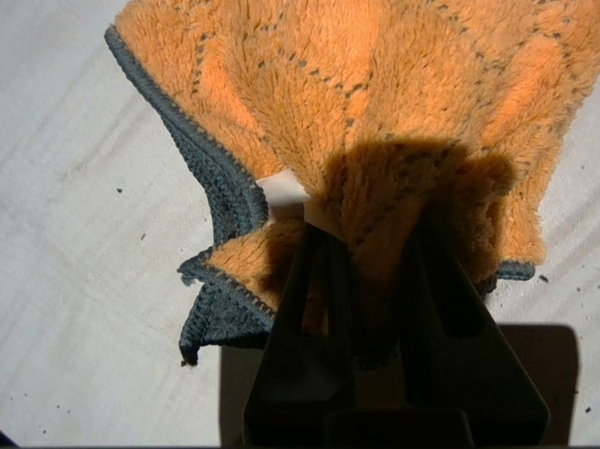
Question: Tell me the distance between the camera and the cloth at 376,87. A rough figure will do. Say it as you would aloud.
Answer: eleven centimetres

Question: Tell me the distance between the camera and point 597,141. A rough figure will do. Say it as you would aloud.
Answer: thirteen centimetres

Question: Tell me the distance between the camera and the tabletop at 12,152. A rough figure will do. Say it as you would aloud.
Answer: sixteen centimetres

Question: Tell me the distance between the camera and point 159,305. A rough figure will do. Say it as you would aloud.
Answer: sixteen centimetres

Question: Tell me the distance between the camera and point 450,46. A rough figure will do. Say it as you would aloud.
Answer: ten centimetres

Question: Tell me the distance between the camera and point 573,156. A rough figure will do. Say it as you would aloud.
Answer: thirteen centimetres

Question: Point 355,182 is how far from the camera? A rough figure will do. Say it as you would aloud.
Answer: eleven centimetres

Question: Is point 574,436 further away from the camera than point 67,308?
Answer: no

